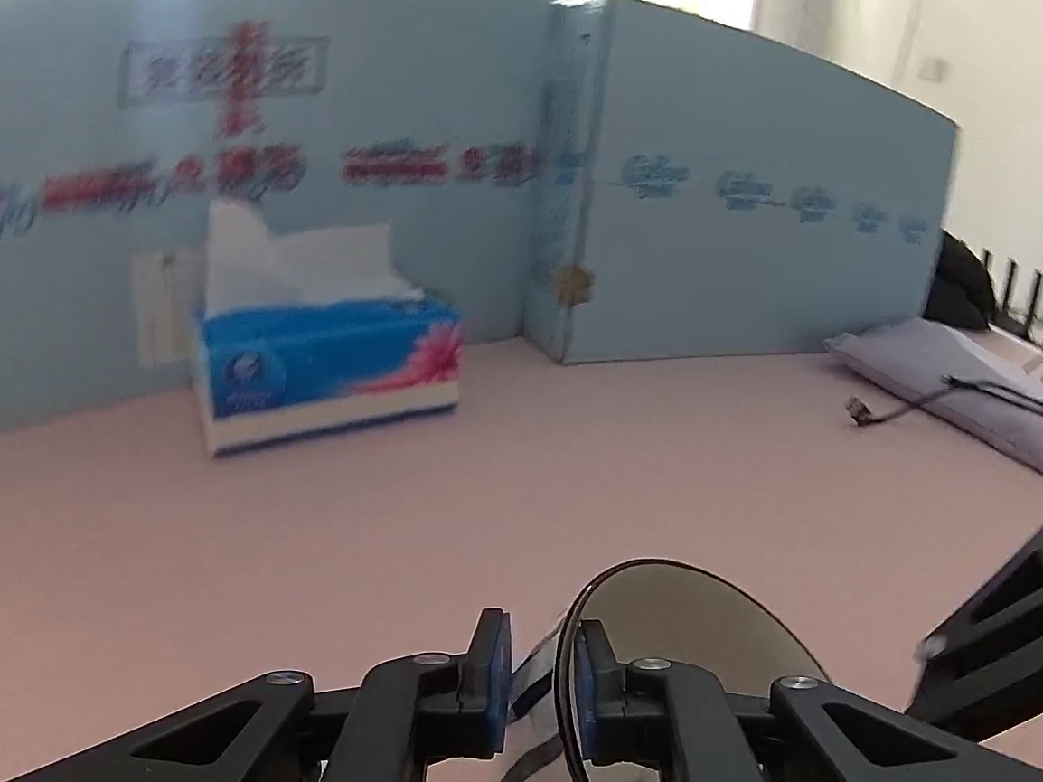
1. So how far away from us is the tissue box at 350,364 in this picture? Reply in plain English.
In camera coordinates, the tissue box at 350,364 has a depth of 14.4 inches.
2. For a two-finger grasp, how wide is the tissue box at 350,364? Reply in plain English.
The tissue box at 350,364 measures 2.9 inches across.
